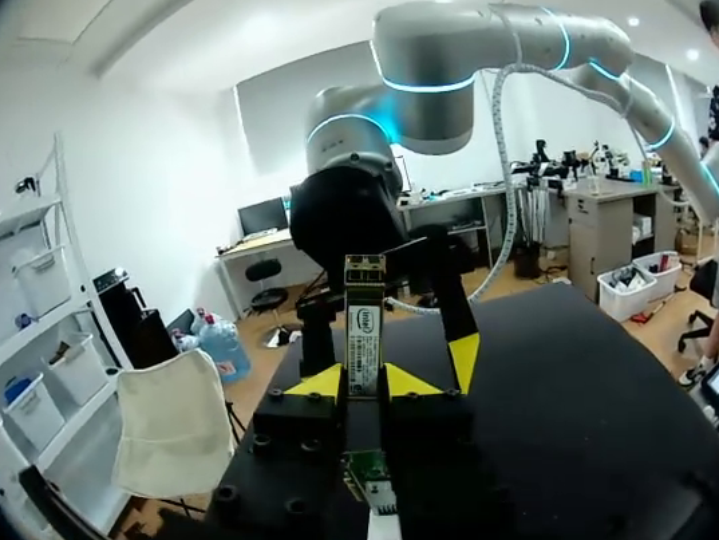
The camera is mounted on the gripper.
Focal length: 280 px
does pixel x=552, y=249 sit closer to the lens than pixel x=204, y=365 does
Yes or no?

No

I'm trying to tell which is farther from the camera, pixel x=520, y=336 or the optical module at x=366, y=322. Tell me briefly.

Pixel x=520, y=336 is further away.

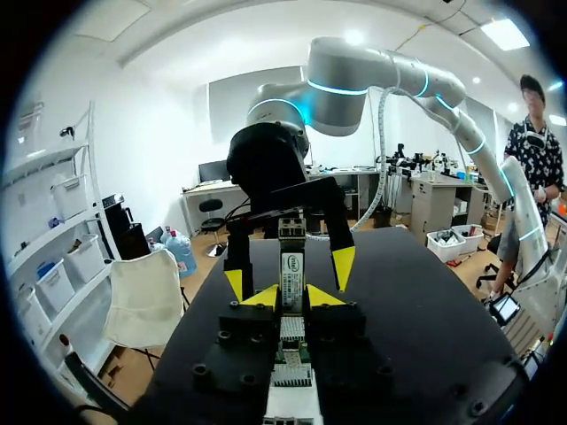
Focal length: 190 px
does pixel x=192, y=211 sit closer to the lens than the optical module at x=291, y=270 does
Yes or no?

No

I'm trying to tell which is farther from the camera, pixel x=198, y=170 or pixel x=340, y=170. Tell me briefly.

Pixel x=198, y=170 is further away.

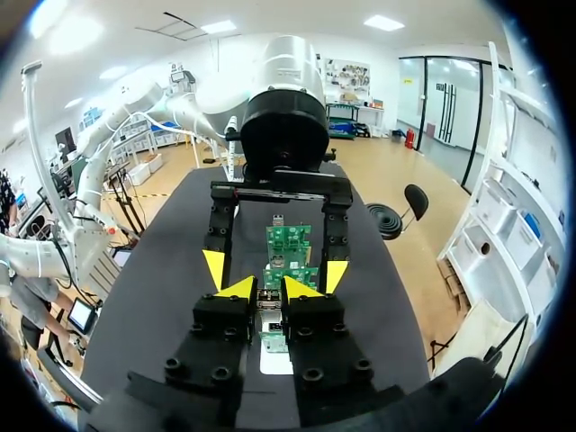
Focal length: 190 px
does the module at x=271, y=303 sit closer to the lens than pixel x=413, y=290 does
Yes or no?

Yes

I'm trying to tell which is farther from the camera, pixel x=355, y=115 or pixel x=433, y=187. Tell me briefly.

Pixel x=355, y=115 is further away.

